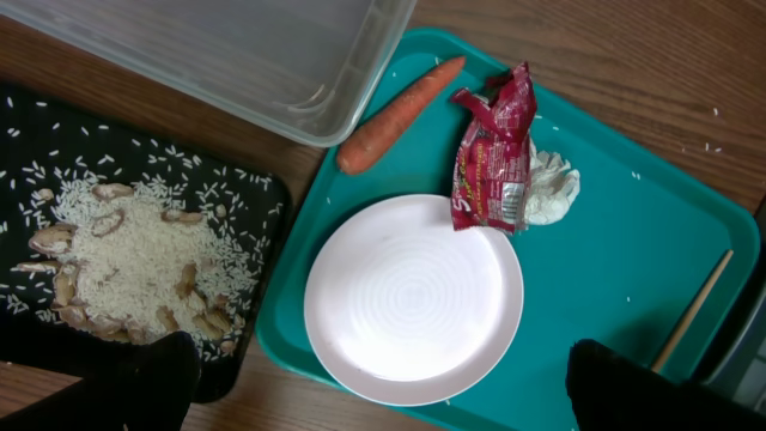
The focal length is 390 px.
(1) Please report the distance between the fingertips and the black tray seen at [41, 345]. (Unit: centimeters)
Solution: 33.6 centimeters
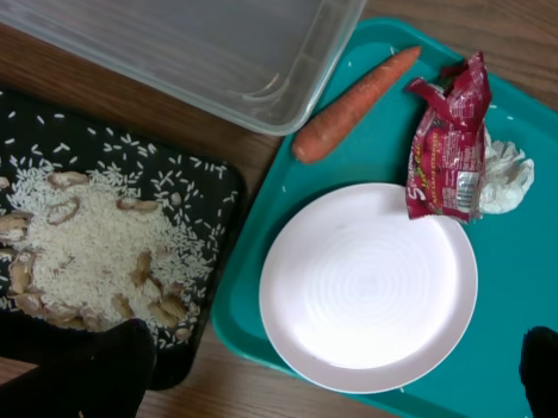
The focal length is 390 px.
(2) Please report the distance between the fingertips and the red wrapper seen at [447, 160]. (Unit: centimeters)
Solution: 23.8 centimeters
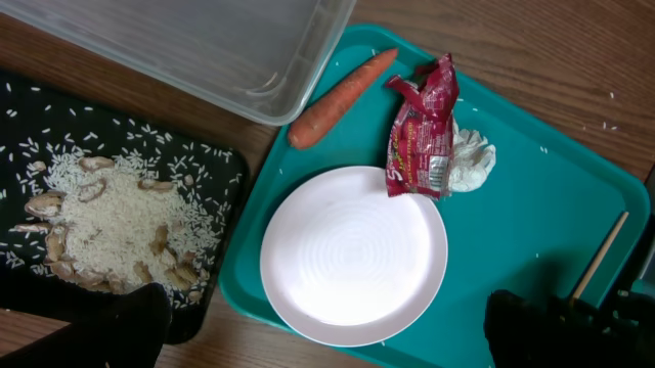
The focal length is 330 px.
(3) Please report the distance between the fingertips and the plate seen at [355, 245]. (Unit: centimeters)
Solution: 24.4 centimeters
